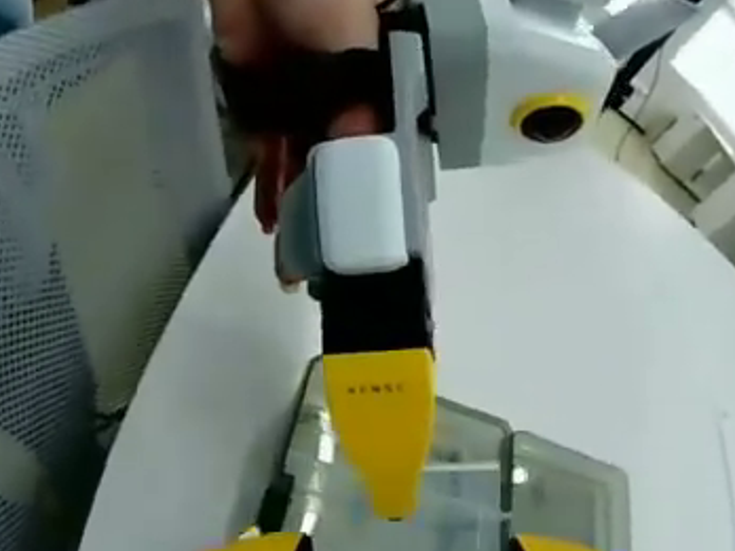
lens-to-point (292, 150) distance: 17.0cm
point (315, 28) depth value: 12.4cm
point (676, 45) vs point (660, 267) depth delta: 275.5cm
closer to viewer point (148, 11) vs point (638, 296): point (148, 11)
